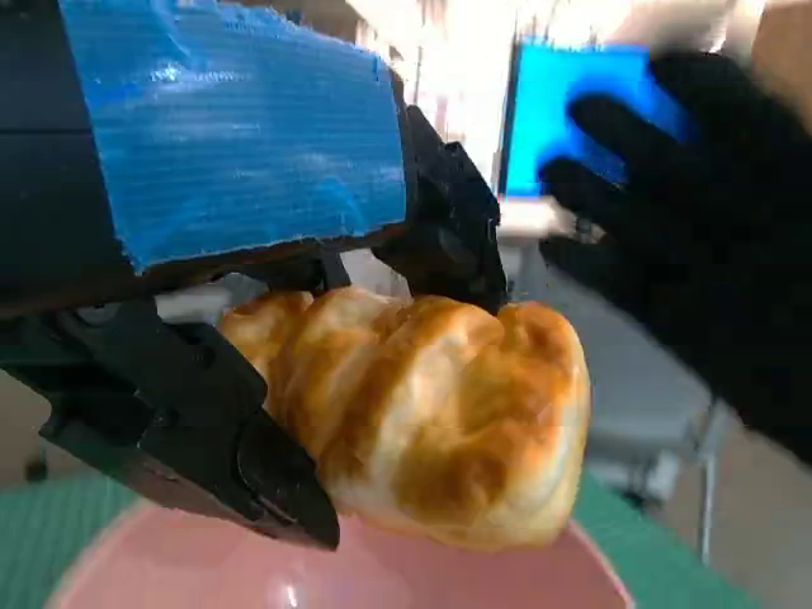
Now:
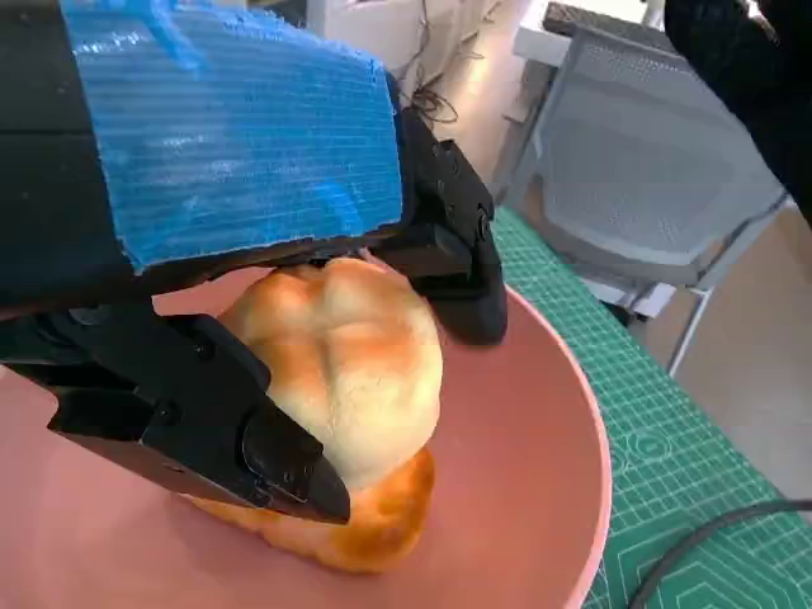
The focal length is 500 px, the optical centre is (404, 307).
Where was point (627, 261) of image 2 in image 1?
[621, 443]
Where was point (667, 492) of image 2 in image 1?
out of view
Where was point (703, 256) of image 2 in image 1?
[692, 427]
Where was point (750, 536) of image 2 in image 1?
out of view
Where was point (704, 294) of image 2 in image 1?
[707, 462]
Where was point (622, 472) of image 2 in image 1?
out of view
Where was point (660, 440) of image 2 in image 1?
out of view
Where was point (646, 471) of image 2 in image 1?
out of view
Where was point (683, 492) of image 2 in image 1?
out of view
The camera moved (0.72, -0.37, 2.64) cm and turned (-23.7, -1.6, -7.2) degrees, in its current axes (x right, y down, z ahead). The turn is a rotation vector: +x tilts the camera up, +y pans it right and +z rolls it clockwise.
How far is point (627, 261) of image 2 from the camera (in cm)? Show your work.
Same point in image 1: (621, 443)
Lens distortion: small
Corrected for the turn = (621, 443) rotated by (23.7, 1.6, 7.2) degrees = (624, 260)
Shift in x = 624 - 627 = -3 px, too small to triangulate
Depth ~ 104.2 cm
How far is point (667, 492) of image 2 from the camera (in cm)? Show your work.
Same point in image 1: out of view, so can't triangulate
Depth ~ 27.2 cm
